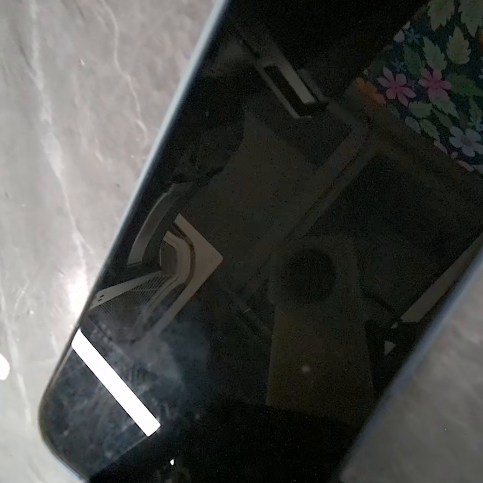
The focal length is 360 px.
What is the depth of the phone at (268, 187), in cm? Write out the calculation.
Actual span ≈ 7.2 cm
Endpoints: (167, 122), (444, 302)
Apparent span = √((444 − 167)² + (302 − 122)²) = 330 px
Distance from the camera = focal length × actual span / apparent span = 360 × 7.2 / 330 = 7.9 cm
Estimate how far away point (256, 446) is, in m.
0.083
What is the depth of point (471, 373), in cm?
8.6
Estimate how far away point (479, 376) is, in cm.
8.5
